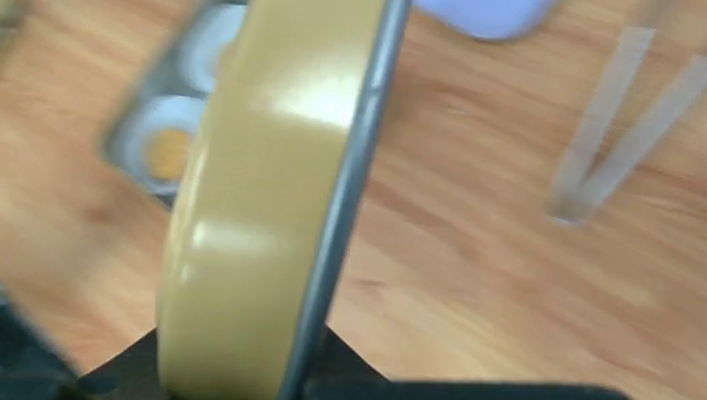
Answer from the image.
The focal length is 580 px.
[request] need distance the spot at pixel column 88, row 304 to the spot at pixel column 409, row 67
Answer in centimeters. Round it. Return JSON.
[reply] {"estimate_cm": 35}
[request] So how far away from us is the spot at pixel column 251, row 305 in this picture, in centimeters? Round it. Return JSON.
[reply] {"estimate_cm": 6}
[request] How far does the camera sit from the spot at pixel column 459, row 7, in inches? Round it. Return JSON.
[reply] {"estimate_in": 18}
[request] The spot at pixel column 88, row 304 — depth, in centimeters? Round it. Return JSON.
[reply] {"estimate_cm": 50}
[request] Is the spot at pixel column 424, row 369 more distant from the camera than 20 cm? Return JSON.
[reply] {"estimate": true}
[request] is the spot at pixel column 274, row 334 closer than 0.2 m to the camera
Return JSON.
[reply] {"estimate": true}
